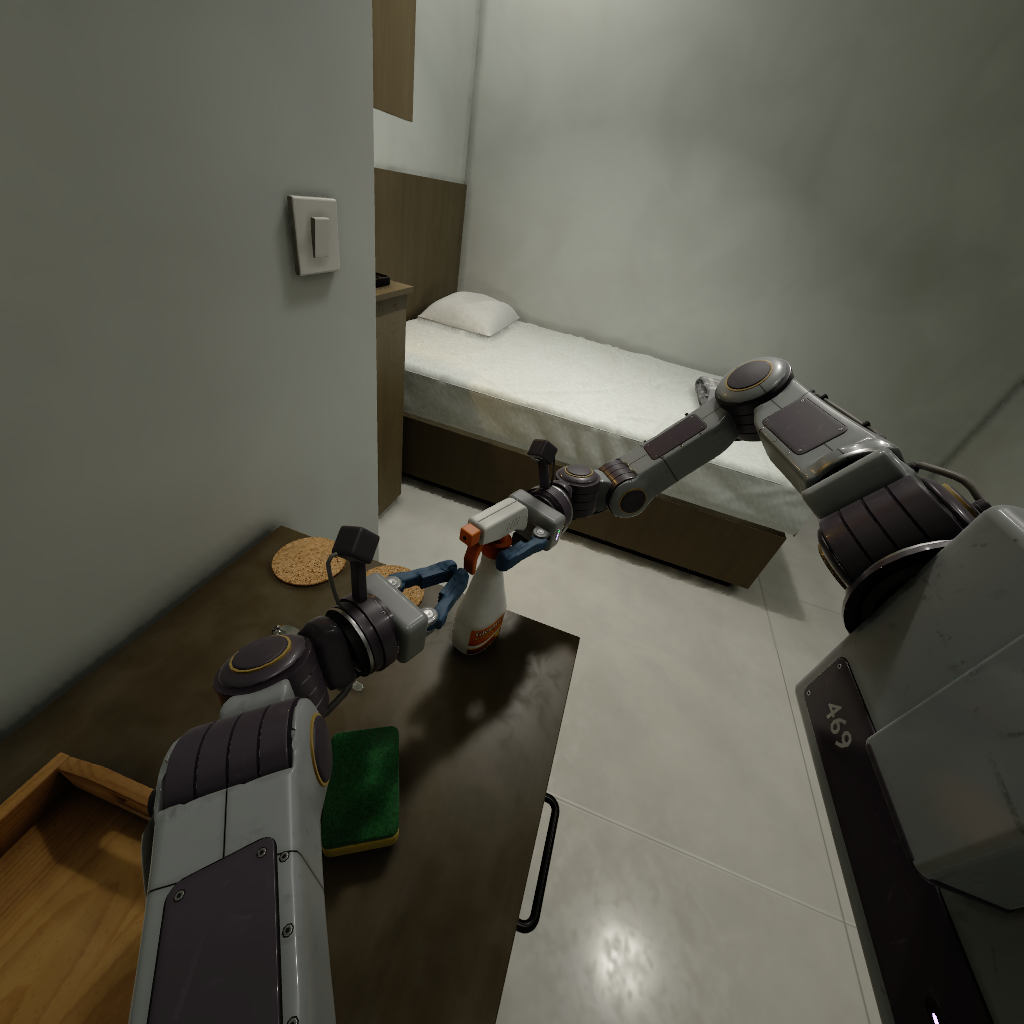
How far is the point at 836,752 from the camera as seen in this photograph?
0.962 ft

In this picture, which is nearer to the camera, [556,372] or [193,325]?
[193,325]

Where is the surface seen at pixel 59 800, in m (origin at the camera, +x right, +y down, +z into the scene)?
(-0.388, 0.247, 0.363)

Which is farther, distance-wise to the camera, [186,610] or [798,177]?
[798,177]

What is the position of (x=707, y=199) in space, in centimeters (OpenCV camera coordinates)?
(98.9, -158.1, 214.2)

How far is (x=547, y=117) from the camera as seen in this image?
2155 mm

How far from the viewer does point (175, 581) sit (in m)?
0.534

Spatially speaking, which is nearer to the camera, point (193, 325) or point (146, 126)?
point (146, 126)

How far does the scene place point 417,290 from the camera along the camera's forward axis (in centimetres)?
227.3

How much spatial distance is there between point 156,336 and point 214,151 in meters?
0.189

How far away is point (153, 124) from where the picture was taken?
361 millimetres

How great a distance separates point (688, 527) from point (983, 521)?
1.598 meters

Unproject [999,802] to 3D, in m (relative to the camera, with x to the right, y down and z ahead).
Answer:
(0.179, 0.106, 0.155)

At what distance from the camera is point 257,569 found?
60.1 centimetres

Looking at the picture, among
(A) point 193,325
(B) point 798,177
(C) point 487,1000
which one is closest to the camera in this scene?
(C) point 487,1000

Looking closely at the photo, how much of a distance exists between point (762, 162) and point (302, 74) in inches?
94.51

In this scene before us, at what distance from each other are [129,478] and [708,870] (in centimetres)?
143.2

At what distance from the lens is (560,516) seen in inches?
19.75

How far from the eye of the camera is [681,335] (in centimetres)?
250.4

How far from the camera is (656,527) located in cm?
182.0

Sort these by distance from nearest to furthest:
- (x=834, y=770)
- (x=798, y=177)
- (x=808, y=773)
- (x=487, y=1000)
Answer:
1. (x=834, y=770)
2. (x=487, y=1000)
3. (x=808, y=773)
4. (x=798, y=177)

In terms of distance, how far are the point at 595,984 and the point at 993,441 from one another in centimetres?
300.5

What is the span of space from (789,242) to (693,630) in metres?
2.006
